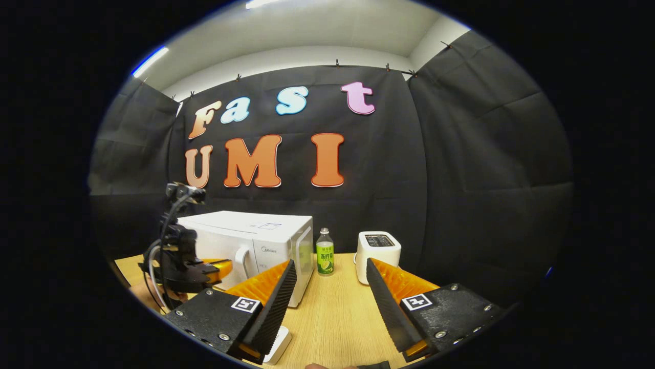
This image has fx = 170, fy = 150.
Q: The white toaster @ [379, 248] is how far from the microwave @ [256, 240]?
A: 32.9 cm.
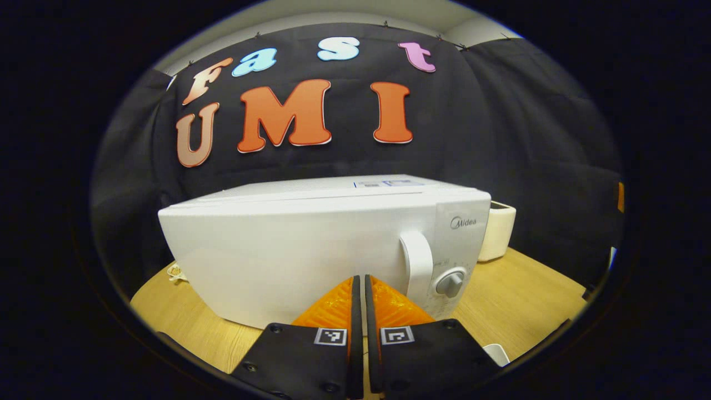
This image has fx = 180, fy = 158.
Q: The white microwave @ [311, 244] is how far from the surface at [308, 255]?
A: 1.3 cm.
